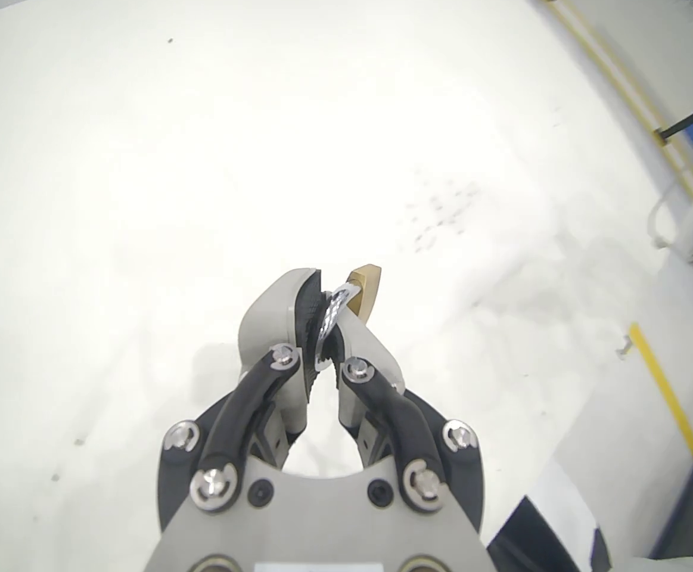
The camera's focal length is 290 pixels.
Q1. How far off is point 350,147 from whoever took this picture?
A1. 25.5 centimeters

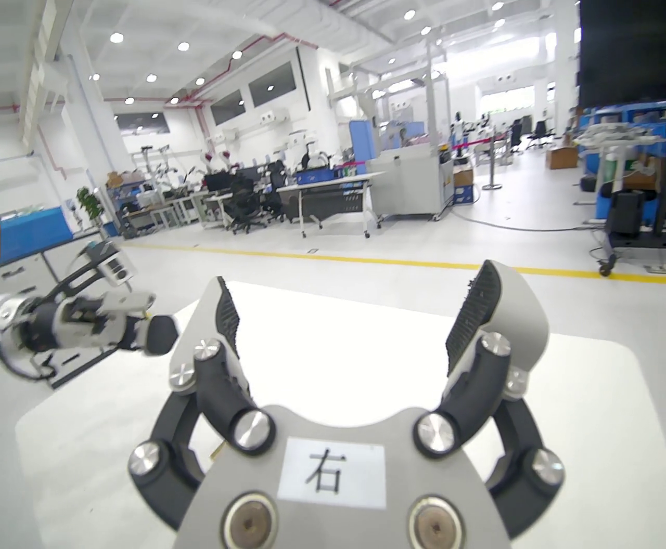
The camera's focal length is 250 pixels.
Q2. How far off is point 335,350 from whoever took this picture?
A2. 47.0 centimeters

